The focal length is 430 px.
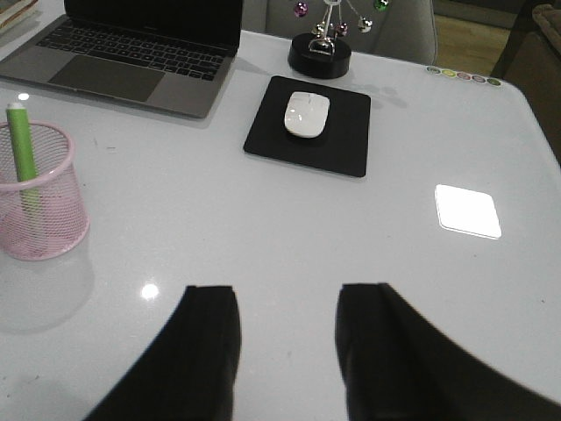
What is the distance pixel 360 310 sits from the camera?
102 millimetres

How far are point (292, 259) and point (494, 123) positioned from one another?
0.449 m

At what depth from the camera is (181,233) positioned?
0.453 meters

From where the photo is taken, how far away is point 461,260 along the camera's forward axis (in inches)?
18.83

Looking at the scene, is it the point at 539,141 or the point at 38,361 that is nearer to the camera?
the point at 38,361

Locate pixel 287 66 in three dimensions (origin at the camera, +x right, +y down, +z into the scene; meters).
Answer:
(0.017, -0.229, 0.738)

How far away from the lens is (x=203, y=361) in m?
0.079

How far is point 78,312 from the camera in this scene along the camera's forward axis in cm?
37.8

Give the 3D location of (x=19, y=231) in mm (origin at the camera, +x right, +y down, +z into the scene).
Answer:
(-224, 27, 378)

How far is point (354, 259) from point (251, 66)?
0.406 m

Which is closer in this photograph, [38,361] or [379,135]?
[38,361]

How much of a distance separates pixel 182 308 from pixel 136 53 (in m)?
0.663

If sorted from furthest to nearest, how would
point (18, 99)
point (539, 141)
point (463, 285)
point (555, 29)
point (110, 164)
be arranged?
point (555, 29) → point (539, 141) → point (18, 99) → point (110, 164) → point (463, 285)

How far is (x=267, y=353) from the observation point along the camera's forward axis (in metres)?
0.375

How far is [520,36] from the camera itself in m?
1.601

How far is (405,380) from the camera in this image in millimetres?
80

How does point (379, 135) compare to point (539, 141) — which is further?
point (539, 141)

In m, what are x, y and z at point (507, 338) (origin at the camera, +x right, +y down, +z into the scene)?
(0.219, 0.132, 0.416)

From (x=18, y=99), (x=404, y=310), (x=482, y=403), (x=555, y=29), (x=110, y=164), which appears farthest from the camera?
(x=555, y=29)

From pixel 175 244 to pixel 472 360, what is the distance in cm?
39.2

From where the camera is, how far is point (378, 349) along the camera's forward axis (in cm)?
8.8

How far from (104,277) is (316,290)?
0.202 meters

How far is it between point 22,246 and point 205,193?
0.188 meters
